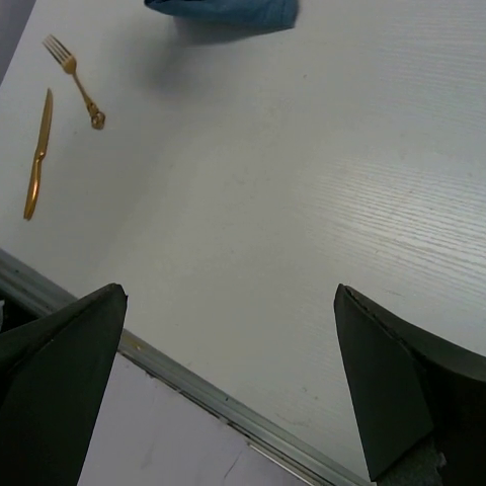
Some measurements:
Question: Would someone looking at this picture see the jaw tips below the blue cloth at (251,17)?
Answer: yes

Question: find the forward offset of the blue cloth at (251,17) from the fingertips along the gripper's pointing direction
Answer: 41.0 cm

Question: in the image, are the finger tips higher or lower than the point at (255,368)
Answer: higher

